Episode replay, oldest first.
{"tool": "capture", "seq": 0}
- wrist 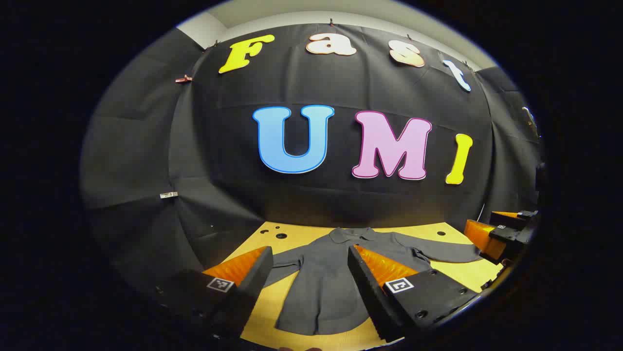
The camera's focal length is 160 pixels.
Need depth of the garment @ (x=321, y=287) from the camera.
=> ~0.346 m
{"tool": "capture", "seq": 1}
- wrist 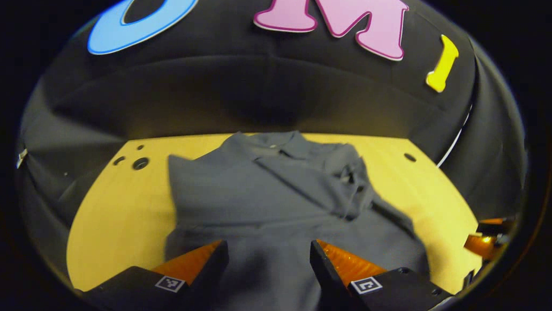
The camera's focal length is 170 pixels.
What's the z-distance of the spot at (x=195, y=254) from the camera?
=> ~0.096 m
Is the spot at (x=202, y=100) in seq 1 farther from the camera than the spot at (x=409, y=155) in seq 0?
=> nope
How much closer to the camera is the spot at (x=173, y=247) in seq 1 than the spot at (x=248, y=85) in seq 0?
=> 0.367 m
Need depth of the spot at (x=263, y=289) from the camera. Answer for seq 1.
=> ~0.150 m
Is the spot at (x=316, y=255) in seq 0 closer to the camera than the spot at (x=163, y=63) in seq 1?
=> nope
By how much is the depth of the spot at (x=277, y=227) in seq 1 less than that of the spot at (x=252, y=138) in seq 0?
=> 0.396 m
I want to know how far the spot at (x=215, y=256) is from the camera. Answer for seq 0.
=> ~0.669 m
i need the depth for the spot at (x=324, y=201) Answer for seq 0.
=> ~0.702 m
